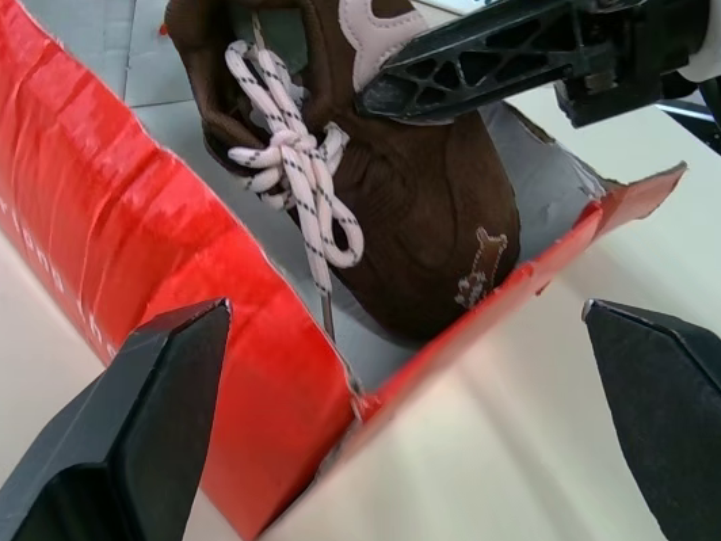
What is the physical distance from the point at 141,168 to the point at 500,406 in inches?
6.07

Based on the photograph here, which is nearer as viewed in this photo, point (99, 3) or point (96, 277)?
point (96, 277)

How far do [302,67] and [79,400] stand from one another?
138 mm

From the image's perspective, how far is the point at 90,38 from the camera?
0.23 m

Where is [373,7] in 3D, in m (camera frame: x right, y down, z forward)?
(0.004, -0.081, 0.168)

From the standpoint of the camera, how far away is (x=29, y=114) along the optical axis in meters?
0.14

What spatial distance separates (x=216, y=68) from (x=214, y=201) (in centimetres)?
7.7

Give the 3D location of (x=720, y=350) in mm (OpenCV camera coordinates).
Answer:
(52, 12, 75)

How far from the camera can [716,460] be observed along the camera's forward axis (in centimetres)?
6.6

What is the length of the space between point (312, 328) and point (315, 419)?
18mm

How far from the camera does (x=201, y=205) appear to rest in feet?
0.38

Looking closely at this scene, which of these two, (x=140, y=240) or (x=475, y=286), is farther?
(x=475, y=286)

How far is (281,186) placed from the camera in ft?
0.58

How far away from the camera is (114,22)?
0.759 feet

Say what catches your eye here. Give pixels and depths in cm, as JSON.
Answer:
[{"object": "shoe", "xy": [423, 183], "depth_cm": 19.4}, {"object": "red wall", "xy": [124, 223], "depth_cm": 12.4}]

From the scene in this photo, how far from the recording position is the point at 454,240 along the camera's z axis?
0.669 ft

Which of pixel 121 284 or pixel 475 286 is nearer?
pixel 121 284

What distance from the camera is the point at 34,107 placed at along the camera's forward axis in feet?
0.44
